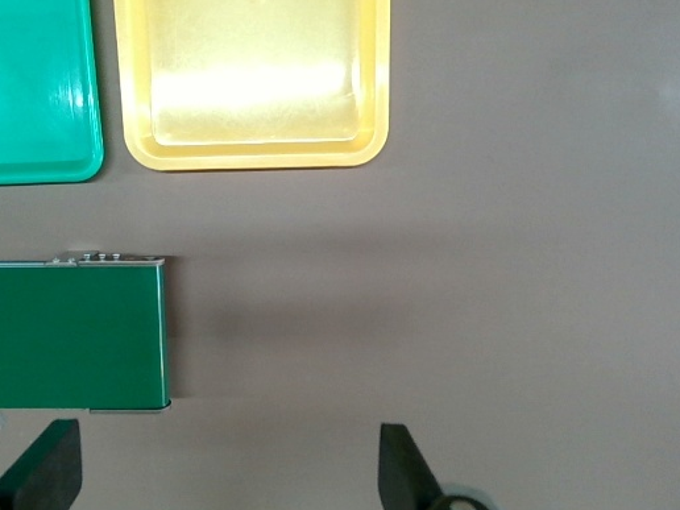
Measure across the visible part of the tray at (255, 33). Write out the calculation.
Physical span ≈ 26.3 cm
Edges: (119, 50), (388, 50)
Span in the image = 388 − 119 = 269 px
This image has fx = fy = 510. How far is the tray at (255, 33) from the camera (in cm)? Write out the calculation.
Depth = focal length × physical span / span in the image = 510 × 26.3 / 269 = 49.9 cm
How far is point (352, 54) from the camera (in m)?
0.52
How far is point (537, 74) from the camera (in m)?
0.52
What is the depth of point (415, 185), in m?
0.54
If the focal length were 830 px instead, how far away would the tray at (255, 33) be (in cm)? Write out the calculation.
Depth = focal length × physical span / span in the image = 830 × 26.3 / 269 = 81.1 cm
